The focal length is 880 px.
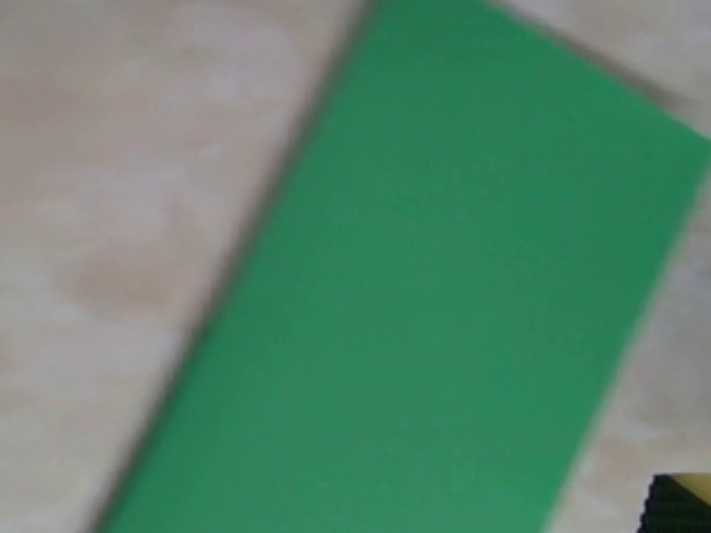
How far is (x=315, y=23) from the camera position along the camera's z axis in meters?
0.200

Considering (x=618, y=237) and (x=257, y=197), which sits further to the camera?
(x=618, y=237)

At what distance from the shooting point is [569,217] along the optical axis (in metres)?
0.224

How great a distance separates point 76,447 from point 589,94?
0.483 feet

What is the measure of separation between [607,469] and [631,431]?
0.040 ft

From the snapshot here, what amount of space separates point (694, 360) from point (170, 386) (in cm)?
14.8

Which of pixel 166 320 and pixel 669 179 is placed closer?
pixel 166 320

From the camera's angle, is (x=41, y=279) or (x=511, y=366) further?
(x=511, y=366)

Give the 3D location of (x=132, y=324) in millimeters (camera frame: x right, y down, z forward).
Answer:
(-49, 13, 191)

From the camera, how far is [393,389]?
0.217 m

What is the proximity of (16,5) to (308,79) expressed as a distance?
0.067 metres

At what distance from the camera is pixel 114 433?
0.632ft

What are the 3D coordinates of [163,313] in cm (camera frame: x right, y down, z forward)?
(-4.3, 1.1, 19.4)

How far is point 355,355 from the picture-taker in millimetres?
212

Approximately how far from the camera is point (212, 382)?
0.655 feet

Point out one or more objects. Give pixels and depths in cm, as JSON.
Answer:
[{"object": "paper", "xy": [411, 384], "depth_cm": 21.8}]

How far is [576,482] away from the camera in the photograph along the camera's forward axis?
0.816 ft

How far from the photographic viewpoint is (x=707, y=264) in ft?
0.849
